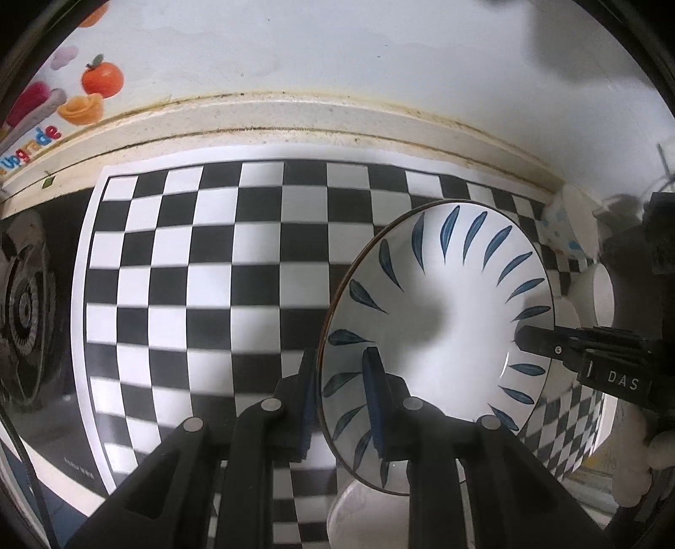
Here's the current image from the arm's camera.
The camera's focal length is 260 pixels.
- Is the checkered table @ <211, 275> nearer the camera than the leaf-patterned plate @ <439, 321>, or is it the reverse?
1: the leaf-patterned plate
2: the checkered table
- 1
- Which one is farther, camera-wise: pixel <350, 235> or pixel <238, 428>?
1: pixel <350, 235>
2: pixel <238, 428>
- 1
- checking depth order, pixel <231, 414> or pixel <537, 432> nearer the camera?
1: pixel <231, 414>
2: pixel <537, 432>
- 1
- How far is pixel <179, 240> from me, looking through this camera?
1: 9.9 cm
2: 15.0 cm
3: 6.6 cm
4: 22.6 cm
- 4
- Tell me the distance from the viewpoint to pixel <500, 383>.
1: 9.9 cm
2: 15.8 cm
- 2
- In this photo, does pixel <488, 297> lie less than 30 cm from the point the shot was taken from?
1: No
2: Yes
- 2
- need distance the leaf-patterned plate @ <439, 321> to the checkered table @ <211, 275>
1: 14.1 cm
2: 19.9 cm
- 2
